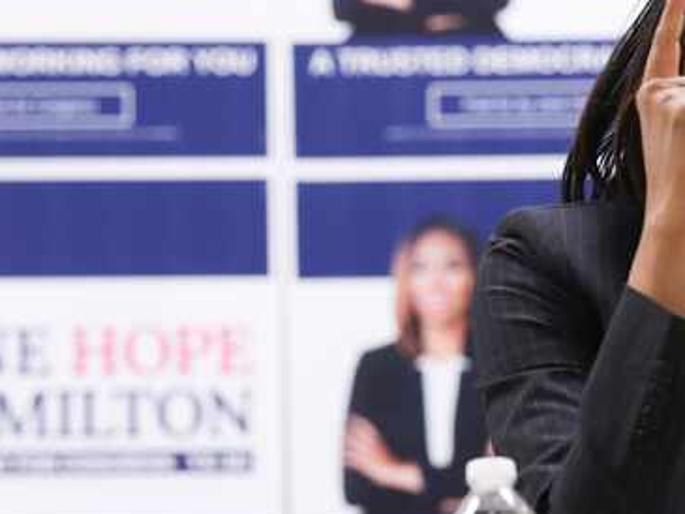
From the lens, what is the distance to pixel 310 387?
765 cm

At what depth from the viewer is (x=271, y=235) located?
25.3 feet

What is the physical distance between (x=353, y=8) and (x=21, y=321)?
2.94 ft

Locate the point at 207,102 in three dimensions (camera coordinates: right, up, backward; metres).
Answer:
(-0.26, 0.30, -7.78)

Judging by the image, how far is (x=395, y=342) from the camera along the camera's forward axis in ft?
25.2

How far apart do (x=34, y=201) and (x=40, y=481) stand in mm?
552

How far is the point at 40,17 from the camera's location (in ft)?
25.7

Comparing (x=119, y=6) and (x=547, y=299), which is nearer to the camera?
(x=547, y=299)

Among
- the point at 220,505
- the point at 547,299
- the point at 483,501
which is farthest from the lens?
the point at 220,505

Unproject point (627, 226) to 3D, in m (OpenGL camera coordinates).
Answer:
(0.28, 0.03, -3.99)

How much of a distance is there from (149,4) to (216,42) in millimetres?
154

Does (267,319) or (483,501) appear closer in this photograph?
(483,501)

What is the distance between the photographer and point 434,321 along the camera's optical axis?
25.4 feet

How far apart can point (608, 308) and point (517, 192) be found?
3.93 m

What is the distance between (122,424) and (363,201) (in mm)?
637

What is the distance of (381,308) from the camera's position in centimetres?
771

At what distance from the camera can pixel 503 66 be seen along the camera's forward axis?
7.86 metres

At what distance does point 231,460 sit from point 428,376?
41 centimetres

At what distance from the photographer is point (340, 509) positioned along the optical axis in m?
7.61

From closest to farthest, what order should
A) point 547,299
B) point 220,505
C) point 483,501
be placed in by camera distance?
point 483,501 < point 547,299 < point 220,505

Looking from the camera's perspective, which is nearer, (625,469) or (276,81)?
(625,469)

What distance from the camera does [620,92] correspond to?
4.13 metres

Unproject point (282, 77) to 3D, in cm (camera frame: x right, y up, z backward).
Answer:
(-12, 35, -780)
